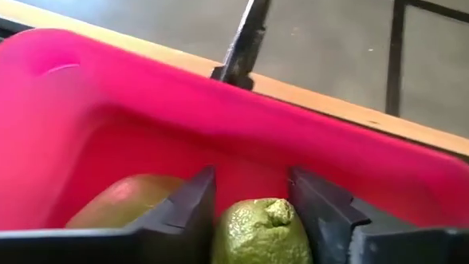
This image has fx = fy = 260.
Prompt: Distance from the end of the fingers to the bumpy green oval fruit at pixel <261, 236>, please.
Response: I'd put it at 36 mm.

